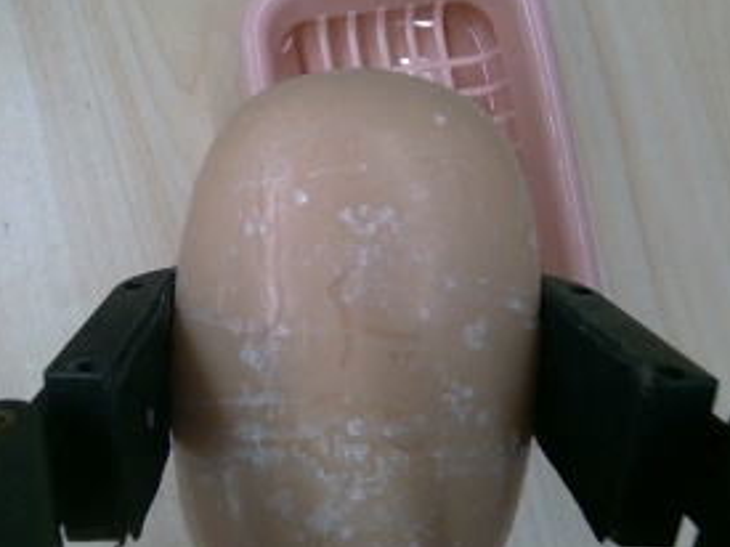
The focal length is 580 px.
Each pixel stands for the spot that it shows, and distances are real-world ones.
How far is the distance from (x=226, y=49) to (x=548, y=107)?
0.327ft

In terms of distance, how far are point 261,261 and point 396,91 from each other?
2.9 centimetres

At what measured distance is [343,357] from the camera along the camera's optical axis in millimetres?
69

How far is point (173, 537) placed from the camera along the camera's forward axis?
0.171 metres

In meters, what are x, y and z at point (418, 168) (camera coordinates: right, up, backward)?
(0.006, 0.013, -0.071)

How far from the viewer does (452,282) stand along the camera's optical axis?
7.3cm

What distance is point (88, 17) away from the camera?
17.5 cm

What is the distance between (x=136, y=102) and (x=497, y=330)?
14.6 centimetres

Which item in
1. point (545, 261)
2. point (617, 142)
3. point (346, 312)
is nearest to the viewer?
point (346, 312)

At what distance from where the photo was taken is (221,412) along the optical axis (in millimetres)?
72

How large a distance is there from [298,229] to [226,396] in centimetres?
2.3

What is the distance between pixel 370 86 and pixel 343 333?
33mm

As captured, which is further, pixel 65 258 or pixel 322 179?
pixel 65 258

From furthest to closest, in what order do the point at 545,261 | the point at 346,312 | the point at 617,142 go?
the point at 617,142, the point at 545,261, the point at 346,312

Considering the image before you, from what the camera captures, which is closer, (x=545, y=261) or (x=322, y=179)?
(x=322, y=179)

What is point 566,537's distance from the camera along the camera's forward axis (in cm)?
19.2

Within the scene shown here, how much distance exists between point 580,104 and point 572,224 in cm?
5.9

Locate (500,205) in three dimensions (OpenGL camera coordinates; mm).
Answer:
(18, 9, -79)

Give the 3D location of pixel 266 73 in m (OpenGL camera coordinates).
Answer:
(-0.026, 0.053, -0.151)

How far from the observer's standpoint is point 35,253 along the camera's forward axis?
0.551ft

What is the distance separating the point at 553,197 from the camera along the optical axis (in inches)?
6.50

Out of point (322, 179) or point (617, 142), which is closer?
point (322, 179)

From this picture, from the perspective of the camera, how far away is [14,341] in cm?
16.5
